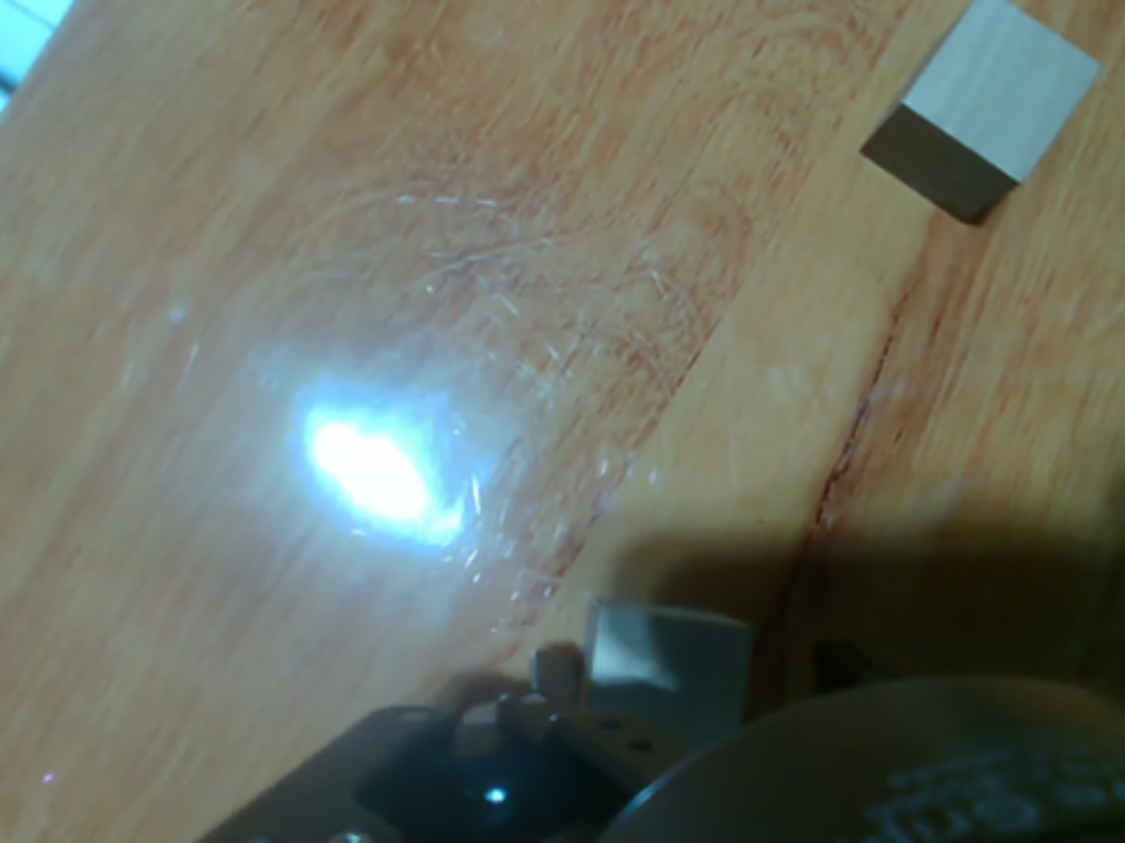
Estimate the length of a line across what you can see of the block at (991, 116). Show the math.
True size ~ 2.9 cm
Edges: (925, 69), (1043, 153)
Apparent size = sqrt((1043 - 925)**2 + (153 - 69)**2) = 145 px
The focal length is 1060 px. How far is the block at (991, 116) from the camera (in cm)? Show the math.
Depth = focal length * true size / apparent size = 1060 * 2.9 / 145 = 21.2 cm
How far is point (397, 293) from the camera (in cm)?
24.1
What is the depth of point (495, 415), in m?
0.239
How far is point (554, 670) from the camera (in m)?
0.231
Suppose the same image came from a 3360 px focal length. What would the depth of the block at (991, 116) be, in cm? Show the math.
Depth = focal length * true size / apparent size = 3360 * 2.9 / 145 = 67.2 cm
